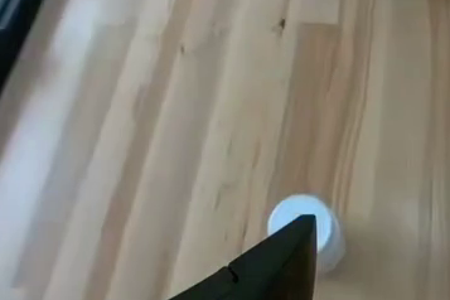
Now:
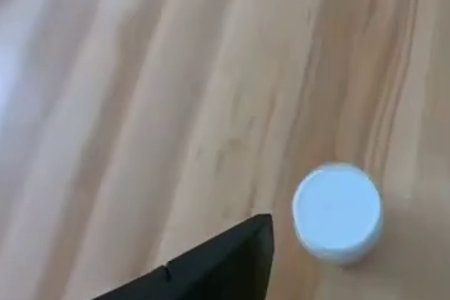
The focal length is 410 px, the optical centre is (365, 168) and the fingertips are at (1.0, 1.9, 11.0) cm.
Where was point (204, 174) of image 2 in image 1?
[206, 213]
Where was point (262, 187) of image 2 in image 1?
[252, 217]
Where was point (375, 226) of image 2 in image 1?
[339, 242]
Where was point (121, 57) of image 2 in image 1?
[137, 123]
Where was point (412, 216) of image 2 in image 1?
[370, 233]
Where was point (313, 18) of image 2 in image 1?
[287, 79]
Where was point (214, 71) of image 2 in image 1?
[210, 130]
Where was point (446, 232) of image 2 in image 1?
[398, 244]
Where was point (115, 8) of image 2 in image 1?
[130, 85]
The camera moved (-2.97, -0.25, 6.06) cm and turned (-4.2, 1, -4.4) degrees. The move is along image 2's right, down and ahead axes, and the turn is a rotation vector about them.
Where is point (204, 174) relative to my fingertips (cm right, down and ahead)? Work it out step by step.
Match in image 1: (206, 213)
Lens distortion: small
Corrected for the turn = (206, 213) rotated by (4.2, -1, 4.4) degrees = (197, 170)
Disparity in x = 197 − 204 = -7 px, too small to triangulate
Depth ≈ 23.7 cm
Right of the camera = (x − centre x) × depth ÷ focal length = (204 − 365) × 23.7 ÷ 410 = -9.3 cm
Down from the camera = (y − centre y) × depth ÷ focal length = (174 − 168) × 23.7 ÷ 410 = 0.3 cm
From the fingertips = (right, down, depth) − fingertips = (-9.3, 0.3, 23.7) − (1.0, 1.9, 11.0) = (-10.3, -1.6, 12.7) cm
Between the fingers? no
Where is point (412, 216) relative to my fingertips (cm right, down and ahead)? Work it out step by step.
Match in image 1: (370, 233)
Lens distortion: small
Corrected for the turn = (370, 233) rotated by (4.2, -1, 4.4) degrees = (359, 202)
Disparity in x = 359 − 412 = -53 px
Pixels from centre = 359 − 365 = -6 px
Depth = (focal length × move right − pixels from centre × move ahead) ÷ disparity = (410 × (-2.97) − (-6) × 6.06) ÷ (-53) = (-1217.7 − (-36.36)) ÷ (-53) = -1181.34 ÷ (-53) = 22.3 cm
Right of the camera = (x − centre x) × depth ÷ focal length = (412 − 365) × 22.3 ÷ 410 = 2.6 cm
Down from the camera = (y − centre y) × depth ÷ focal length = (216 − 168) × 22.3 ÷ 410 = 2.6 cm
From the fingertips = (right, down, depth) − fingertips = (2.6, 2.6, 22.3) − (1.0, 1.9, 11.0) = (1.6, 0.7, 11.3) cm
Between the fingers? no
